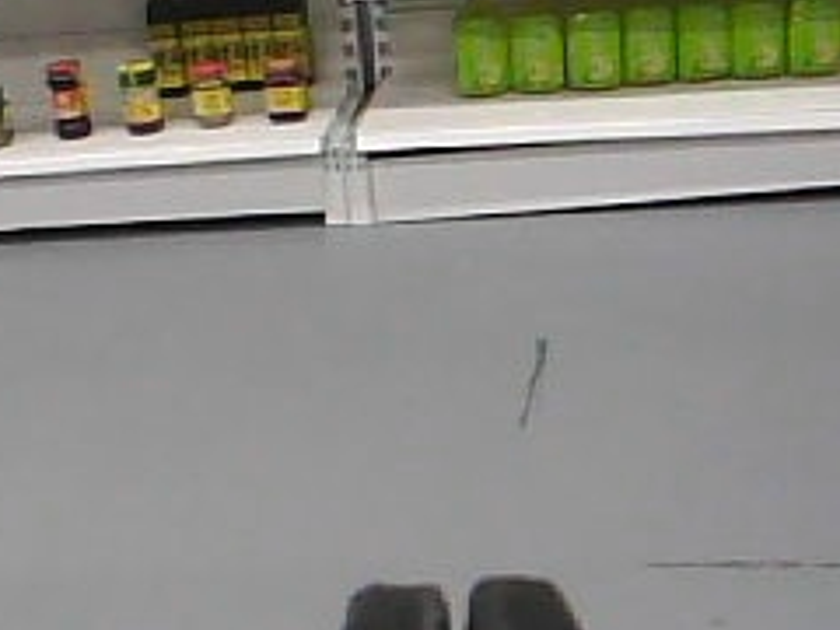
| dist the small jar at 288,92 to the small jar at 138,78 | 10.4 inches |
